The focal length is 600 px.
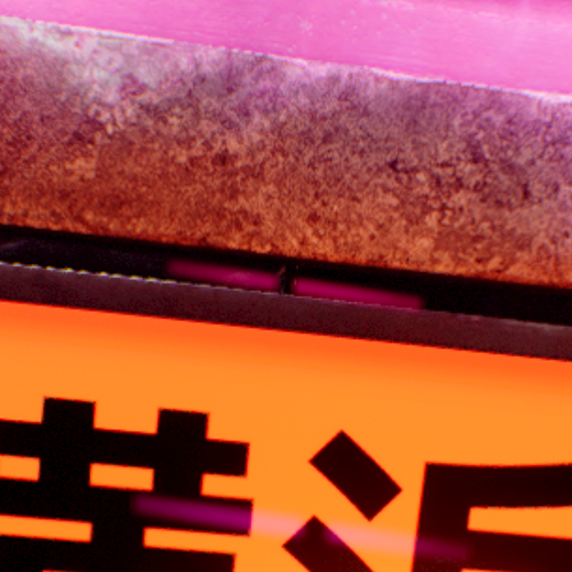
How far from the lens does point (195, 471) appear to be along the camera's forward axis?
1299 mm

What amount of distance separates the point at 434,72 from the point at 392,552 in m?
1.35

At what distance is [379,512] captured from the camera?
4.28 feet

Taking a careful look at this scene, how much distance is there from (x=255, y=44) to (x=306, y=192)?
744mm

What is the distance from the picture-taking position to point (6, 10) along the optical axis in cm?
183

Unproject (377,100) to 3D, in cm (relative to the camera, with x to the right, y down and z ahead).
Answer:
(19, -36, 131)

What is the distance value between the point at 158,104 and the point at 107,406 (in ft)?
2.08

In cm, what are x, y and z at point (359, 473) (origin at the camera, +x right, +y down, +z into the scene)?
(17, 43, 131)

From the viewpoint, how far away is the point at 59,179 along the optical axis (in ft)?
4.19

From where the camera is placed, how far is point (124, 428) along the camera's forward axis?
1302mm

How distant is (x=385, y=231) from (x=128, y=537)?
879 millimetres

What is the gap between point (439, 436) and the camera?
132cm

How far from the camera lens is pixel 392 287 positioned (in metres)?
1.45

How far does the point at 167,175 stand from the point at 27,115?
0.97 ft

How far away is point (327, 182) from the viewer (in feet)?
4.24

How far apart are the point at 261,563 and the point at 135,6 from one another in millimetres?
1538

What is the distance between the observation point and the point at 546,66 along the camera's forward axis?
6.12ft

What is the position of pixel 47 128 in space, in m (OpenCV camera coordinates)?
(-0.47, -0.30, 1.28)
